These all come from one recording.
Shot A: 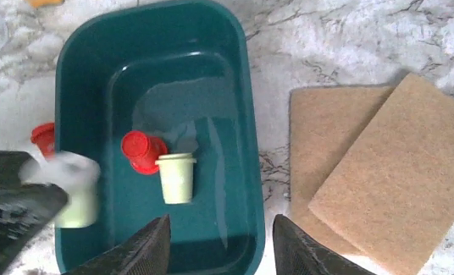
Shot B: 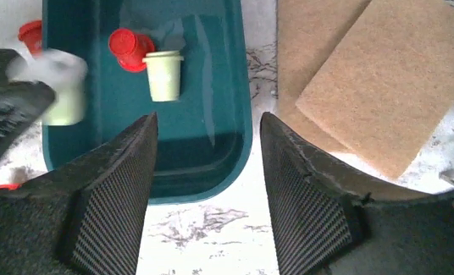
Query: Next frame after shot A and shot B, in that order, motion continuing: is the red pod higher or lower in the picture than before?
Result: Higher.
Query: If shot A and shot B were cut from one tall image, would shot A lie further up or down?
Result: Up.
